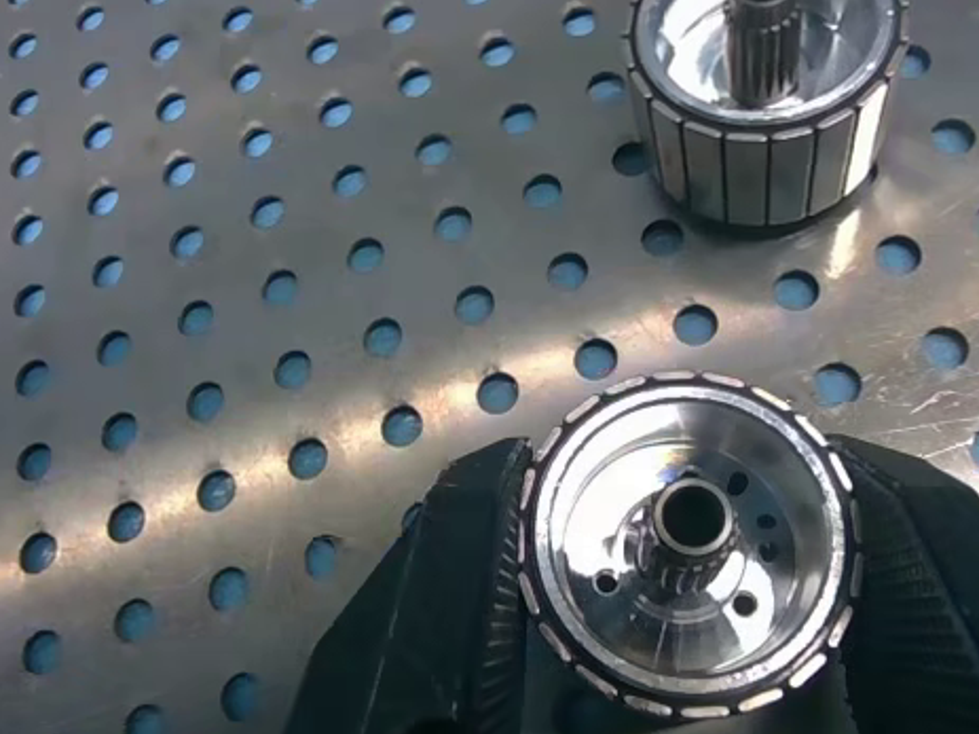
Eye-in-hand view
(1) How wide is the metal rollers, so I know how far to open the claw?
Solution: From the image, the width of the metal rollers is estimated at 0.034 meters.
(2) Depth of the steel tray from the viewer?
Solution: The estimated depth of the steel tray from the camera is 0.150 meters.
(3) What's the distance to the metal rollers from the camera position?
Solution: The metal rollers is at a depth of 0.083 meters.
